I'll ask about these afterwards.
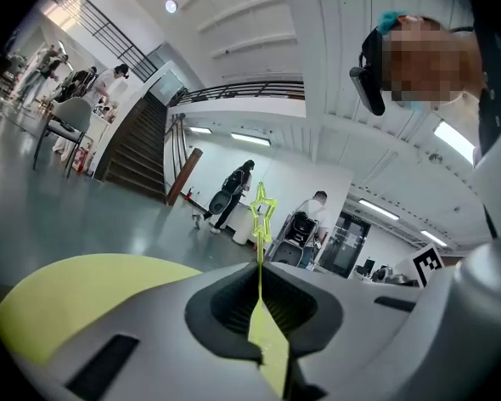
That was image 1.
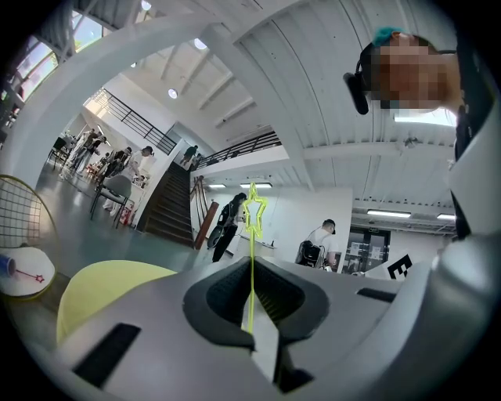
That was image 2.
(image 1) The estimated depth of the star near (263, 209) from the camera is 2.71 metres.
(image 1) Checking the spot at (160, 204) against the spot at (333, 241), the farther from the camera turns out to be the spot at (333, 241).
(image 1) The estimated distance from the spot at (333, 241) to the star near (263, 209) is 3.57 metres.
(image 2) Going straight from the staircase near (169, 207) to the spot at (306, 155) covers 3.56 metres.
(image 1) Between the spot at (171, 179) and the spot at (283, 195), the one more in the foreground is the spot at (283, 195).
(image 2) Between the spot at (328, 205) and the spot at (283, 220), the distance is 1.17 metres.
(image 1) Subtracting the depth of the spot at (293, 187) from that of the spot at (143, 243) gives -1.79 metres.
